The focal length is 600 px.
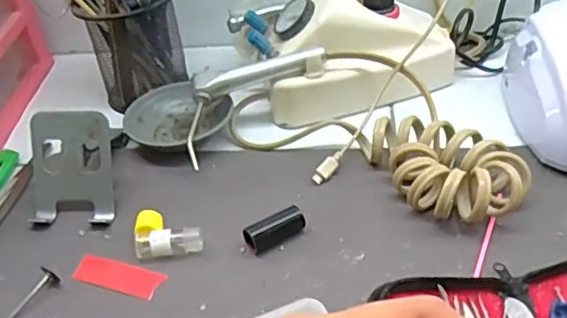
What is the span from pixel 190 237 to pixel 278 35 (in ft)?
0.676

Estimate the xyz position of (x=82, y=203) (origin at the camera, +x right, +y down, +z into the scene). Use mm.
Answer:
(-144, 32, 432)

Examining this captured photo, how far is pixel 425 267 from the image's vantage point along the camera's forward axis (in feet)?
1.217

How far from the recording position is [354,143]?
0.463 meters

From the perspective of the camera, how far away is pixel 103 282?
38.5 centimetres

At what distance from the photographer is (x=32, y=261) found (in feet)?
1.329

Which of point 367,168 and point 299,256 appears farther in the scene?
point 367,168

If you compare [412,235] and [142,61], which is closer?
[412,235]

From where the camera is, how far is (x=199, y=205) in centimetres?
43.3

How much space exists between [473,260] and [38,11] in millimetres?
472

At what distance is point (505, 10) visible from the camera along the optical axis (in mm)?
554

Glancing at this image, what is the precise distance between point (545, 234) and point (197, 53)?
376 millimetres

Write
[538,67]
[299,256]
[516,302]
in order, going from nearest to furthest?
[516,302], [299,256], [538,67]

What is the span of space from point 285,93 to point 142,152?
0.129 meters

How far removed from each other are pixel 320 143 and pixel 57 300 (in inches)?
8.57

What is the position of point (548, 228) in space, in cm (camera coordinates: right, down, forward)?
(17.1, 4.5, 38.8)

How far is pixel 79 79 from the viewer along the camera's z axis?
584 mm

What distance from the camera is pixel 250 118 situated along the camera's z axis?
518 mm

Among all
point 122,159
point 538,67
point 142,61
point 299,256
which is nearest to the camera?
point 299,256

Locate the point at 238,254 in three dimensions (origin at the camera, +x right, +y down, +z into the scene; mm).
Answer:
(-29, 63, 397)

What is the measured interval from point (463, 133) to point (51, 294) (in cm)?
29.6

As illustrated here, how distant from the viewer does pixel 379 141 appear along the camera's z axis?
0.434 meters

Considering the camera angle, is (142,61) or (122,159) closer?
(122,159)
